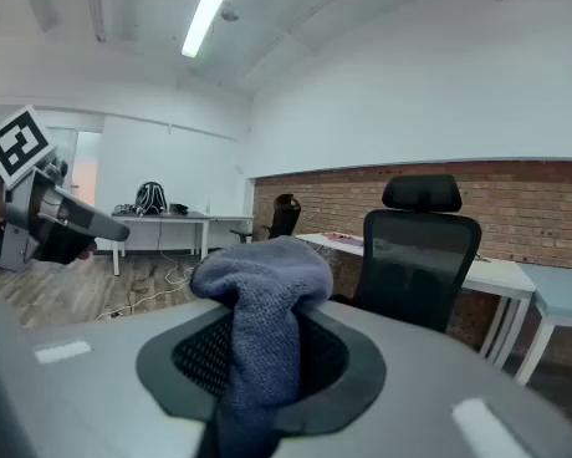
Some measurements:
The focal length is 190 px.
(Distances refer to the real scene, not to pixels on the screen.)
> what is distance between the spot at column 330, row 204 and the spot at column 402, row 260
Use a full sentence.
Going straight from the spot at column 330, row 204 to the spot at column 402, row 260 covers 135 cm.
> please estimate depth for the spot at column 192, row 194
Use a full sentence.
The z-distance from the camera to the spot at column 192, row 194 is 273 cm.
> Find the depth of the spot at column 128, row 240. Use a full sentence.
The spot at column 128, row 240 appears at a camera distance of 230 cm.
> What's farther from the viewpoint: the spot at column 166, row 82 or the spot at column 402, row 260? Use a full sentence.
As for the spot at column 166, row 82 and the spot at column 402, row 260, the farther away is the spot at column 166, row 82.
> Camera-wise, the spot at column 248, row 184 or the spot at column 330, row 204, which is closer? Use a full sentence.
In the depth comparison of the spot at column 248, row 184 and the spot at column 330, row 204, the closer one is the spot at column 330, row 204.
> What's the camera's distance to the spot at column 119, row 280? Use a full sentence.
In this image, the depth of the spot at column 119, row 280 is roughly 162 cm.
> how far away is the spot at column 248, row 184 from the spot at column 192, row 194
Use a full sentence.
The spot at column 192, row 194 and the spot at column 248, row 184 are 101 cm apart.
